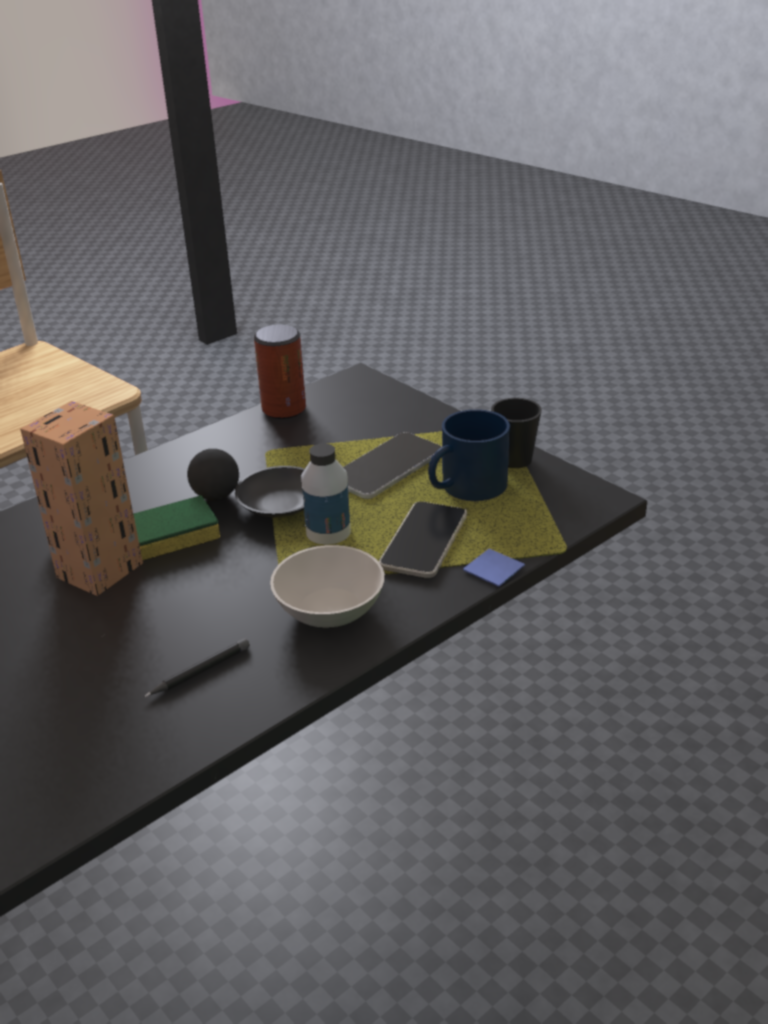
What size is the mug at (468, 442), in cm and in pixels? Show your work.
Real size ≈ 11.9 cm
Opposite edges: (467, 500), (470, 410)
Apparent size = √((470 - 467)² + (500 - 410)²) = 90 px
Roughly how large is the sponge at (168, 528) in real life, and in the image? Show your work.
Real size ≈ 9.4 cm
Opposite edges: (138, 536), (214, 516)
Apparent size = √((214 - 138)² + (536 - 516)²) = 79 px
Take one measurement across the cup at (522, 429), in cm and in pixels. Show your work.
Real size ≈ 8.7 cm
Opposite edges: (513, 398), (531, 460)
Apparent size = √((531 - 513)² + (460 - 398)²) = 65 px
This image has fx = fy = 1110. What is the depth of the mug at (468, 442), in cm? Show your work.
Distance = focal length × real size / apparent size = 1110 × 11.9 / 90 = 146.8 cm
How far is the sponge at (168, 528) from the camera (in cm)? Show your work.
Distance = focal length × real size / apparent size = 1110 × 9.4 / 79 = 132.1 cm
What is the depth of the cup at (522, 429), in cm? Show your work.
Distance = focal length × real size / apparent size = 1110 × 8.7 / 65 = 148.6 cm
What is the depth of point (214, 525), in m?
1.349
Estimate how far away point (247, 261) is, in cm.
416.5
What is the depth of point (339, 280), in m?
3.974
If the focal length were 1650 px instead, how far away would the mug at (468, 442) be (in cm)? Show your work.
Distance = focal length × real size / apparent size = 1650 × 11.9 / 90 = 218.2 cm
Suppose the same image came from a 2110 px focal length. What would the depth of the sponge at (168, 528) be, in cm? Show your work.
Distance = focal length × real size / apparent size = 2110 × 9.4 / 79 = 251.1 cm
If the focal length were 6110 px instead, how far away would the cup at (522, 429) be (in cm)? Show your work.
Distance = focal length × real size / apparent size = 6110 × 8.7 / 65 = 817.8 cm
